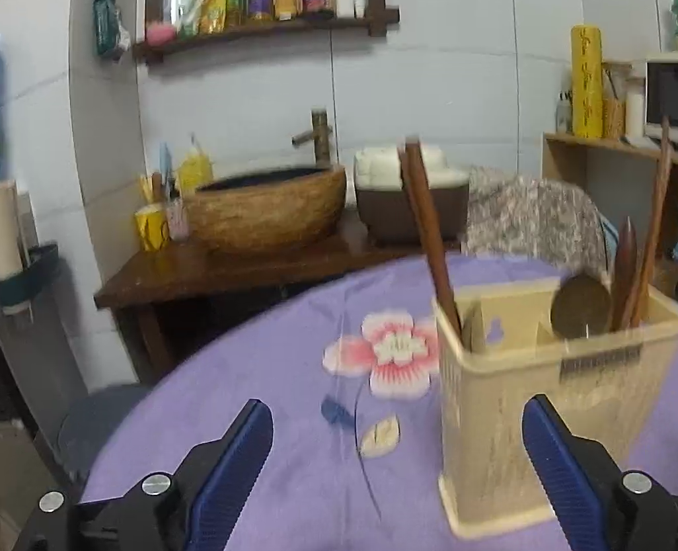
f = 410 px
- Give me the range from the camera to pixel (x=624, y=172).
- Roughly 1026 mm
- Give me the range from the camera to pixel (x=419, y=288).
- Roughly 563 mm
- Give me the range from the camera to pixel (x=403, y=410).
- Roughly 352 mm
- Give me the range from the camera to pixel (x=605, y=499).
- Roughly 59 mm
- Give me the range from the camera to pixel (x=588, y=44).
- Roughly 877 mm
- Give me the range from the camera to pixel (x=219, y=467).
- Roughly 80 mm
